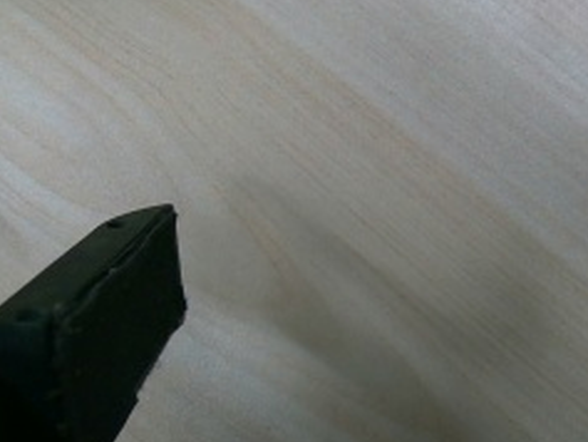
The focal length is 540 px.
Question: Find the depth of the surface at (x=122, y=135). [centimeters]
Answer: 13.0 cm

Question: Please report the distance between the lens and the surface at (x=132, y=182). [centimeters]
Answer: 13.1 cm

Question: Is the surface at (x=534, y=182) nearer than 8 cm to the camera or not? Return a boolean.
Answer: false

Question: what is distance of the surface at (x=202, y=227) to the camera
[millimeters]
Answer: 129 mm

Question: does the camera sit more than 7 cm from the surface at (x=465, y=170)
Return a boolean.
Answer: true

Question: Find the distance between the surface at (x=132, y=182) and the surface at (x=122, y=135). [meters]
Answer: 0.011 m

